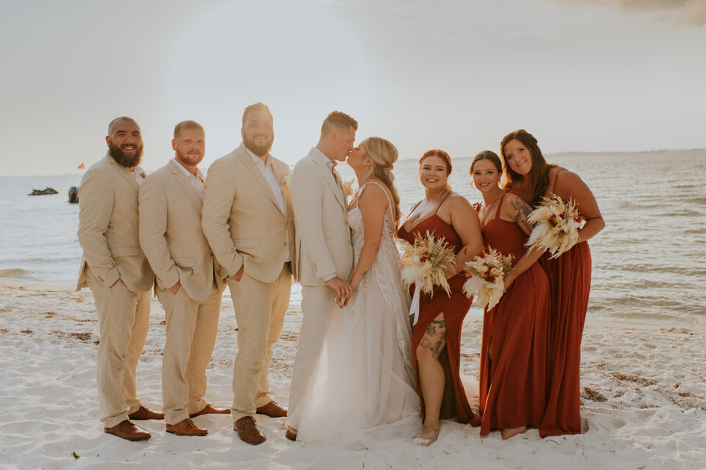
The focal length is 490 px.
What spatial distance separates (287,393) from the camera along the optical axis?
552cm

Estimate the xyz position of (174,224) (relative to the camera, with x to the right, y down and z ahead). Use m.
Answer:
(-1.56, -0.10, 4.26)

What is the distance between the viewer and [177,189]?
4.26 meters

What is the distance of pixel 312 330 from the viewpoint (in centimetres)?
430

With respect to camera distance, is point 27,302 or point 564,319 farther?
point 27,302

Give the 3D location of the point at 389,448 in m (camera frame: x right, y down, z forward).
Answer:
(0.29, 1.73, 3.96)

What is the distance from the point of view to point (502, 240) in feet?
14.0

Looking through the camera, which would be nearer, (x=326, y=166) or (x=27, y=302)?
(x=326, y=166)

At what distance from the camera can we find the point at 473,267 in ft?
13.1

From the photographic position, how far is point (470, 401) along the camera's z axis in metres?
4.93

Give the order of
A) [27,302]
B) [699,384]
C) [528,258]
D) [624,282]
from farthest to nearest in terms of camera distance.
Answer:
[624,282] → [27,302] → [699,384] → [528,258]

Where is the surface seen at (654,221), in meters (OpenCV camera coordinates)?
(14.24, -0.62, 23.12)

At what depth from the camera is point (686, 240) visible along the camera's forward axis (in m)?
18.4

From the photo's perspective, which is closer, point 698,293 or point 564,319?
point 564,319

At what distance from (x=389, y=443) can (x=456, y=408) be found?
0.82 meters

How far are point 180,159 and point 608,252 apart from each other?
55.6ft

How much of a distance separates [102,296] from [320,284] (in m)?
1.86

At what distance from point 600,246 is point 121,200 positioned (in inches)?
729

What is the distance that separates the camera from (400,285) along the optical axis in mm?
4506

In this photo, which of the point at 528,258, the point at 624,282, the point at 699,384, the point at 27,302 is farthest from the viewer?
the point at 624,282

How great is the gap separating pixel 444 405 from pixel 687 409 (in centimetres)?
239

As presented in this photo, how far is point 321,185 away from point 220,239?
97cm

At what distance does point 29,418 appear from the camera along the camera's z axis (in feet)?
15.0
